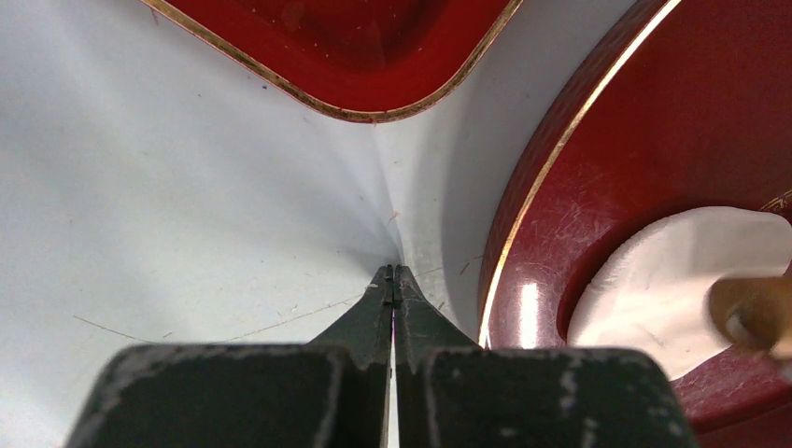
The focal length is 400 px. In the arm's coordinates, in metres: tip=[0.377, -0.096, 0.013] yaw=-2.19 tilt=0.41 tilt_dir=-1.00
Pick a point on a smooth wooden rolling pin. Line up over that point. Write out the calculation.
Smooth wooden rolling pin: at (749, 302)
Where the gripper would land: (394, 275)
Error right in the image ≈ 0.149 m
Error up in the image ≈ -0.023 m
Image right, in the arm's axes = (cos(yaw), sin(yaw)) = (cos(-2.19), sin(-2.19)) = (-0.580, -0.814)
Image up, in the arm's axes = (-sin(yaw), cos(yaw)) = (0.814, -0.580)
Move = error right × image right + error up × image up = 0.149 × (-0.580, -0.814) + (-0.023) × (0.814, -0.580) = (-0.105, -0.108) m
Goal = tip + move = (0.377, -0.096) + (-0.105, -0.108) = (0.272, -0.204) m
Length of the move = √((-0.105)² + (-0.108)²) = 0.151 m
Lined up before the move (within 0.02 m)? 0.151 ≥ 0.02, so no
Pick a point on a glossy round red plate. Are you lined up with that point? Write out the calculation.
Glossy round red plate: at (661, 140)
Where the gripper would land: (394, 275)
Error right in the image ≈ 0.091 m
Error up in the image ≈ 0.048 m
Image right, in the arm's axes = (cos(yaw), sin(yaw)) = (cos(-2.19), sin(-2.19)) = (-0.580, -0.814)
Image up, in the arm's axes = (-sin(yaw), cos(yaw)) = (0.814, -0.580)
Move = error right × image right + error up × image up = 0.091 × (-0.580, -0.814) + 0.048 × (0.814, -0.580) = (-0.014, -0.102) m
Goal = tip + move = (0.377, -0.096) + (-0.014, -0.102) = (0.363, -0.198) m
Length of the move = √((-0.014)² + (-0.102)²) = 0.103 m
Lined up (within 0.02 m)? 0.103 ≥ 0.02, so no
